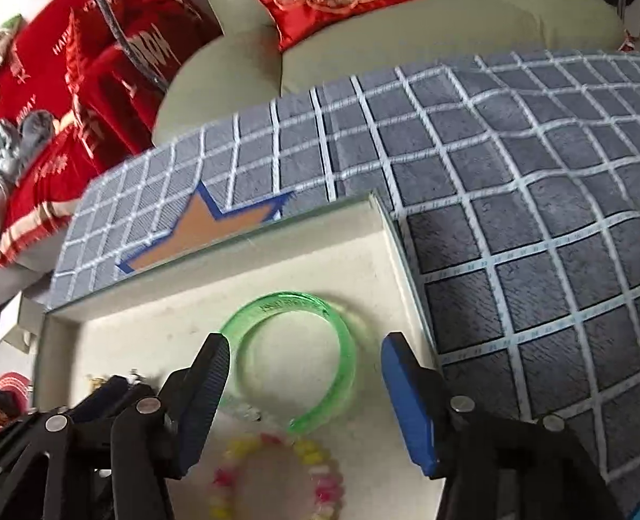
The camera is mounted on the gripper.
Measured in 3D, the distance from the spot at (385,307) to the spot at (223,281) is 101 mm.
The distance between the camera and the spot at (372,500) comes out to 120 mm.
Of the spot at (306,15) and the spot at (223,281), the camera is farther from the spot at (306,15).
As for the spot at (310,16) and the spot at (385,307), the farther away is the spot at (310,16).
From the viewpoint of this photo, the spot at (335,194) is 211 mm away.
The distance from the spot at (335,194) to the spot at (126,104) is 683 mm.
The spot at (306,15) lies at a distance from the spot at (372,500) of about 743 mm.
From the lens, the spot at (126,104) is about 610 mm away.
